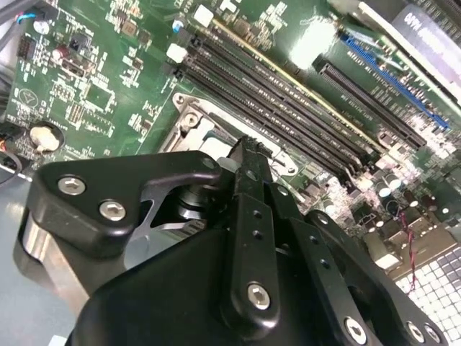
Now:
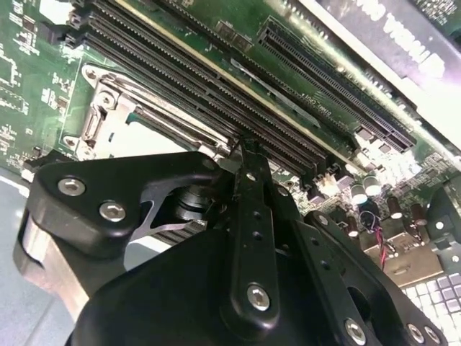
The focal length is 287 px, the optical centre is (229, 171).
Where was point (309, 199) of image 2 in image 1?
[349, 193]
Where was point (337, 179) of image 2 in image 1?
[372, 174]
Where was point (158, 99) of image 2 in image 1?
[233, 118]
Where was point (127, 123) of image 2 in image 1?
[204, 140]
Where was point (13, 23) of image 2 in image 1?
[123, 63]
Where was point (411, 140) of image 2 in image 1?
[423, 140]
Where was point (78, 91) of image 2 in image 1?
[163, 115]
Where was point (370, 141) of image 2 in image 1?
[391, 145]
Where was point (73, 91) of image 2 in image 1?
[159, 115]
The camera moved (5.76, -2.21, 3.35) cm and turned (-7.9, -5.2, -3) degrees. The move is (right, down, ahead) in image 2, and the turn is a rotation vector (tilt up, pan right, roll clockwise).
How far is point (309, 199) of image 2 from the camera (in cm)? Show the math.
Match in image 1: (349, 193)
Lens distortion: small
Corrected for the turn = (349, 193) rotated by (7.9, 5.2, 3) degrees = (380, 161)
Parallax in x = 380 - 309 = 71 px
Pixels from centre = 380 - 229 = 151 px
Depth = (focal length * move right - pixels from centre * move ahead) / parallax = (287 * 5.76 - 151 * 3.35) / 71 = (1653.12 - 505.85) / 71 = 1147.27 / 71 = 16.2 cm
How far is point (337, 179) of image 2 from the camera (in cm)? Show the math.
Match in image 1: (372, 174)
Lens distortion: small
Corrected for the turn = (372, 174) rotated by (7.9, 5.2, 3) degrees = (408, 142)
Parallax in x = 408 - 337 = 71 px
Pixels from centre = 408 - 229 = 179 px
Depth = (focal length * move right - pixels from centre * move ahead) / parallax = (287 * 5.76 - 179 * 3.35) / 71 = (1653.12 - 599.65) / 71 = 1053.47 / 71 = 14.8 cm
